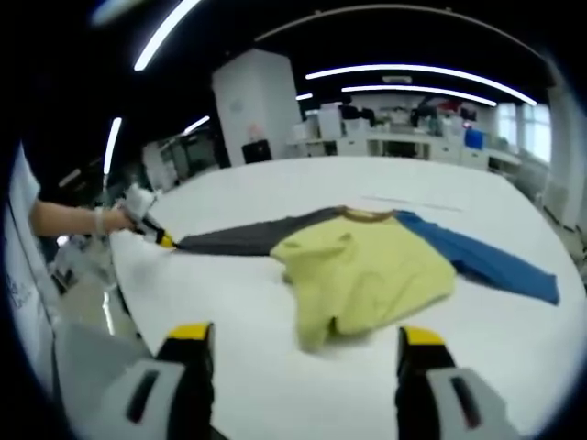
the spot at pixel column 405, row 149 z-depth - 103.6 inches
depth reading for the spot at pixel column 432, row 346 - 2.7 inches
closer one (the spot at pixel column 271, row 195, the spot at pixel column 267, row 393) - the spot at pixel column 267, row 393
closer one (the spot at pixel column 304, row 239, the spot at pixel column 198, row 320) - the spot at pixel column 198, row 320
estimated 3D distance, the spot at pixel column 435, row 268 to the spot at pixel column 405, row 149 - 126.0 inches
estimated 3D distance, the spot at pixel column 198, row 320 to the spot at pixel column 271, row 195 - 19.4 inches
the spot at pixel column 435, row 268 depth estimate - 9.6 inches
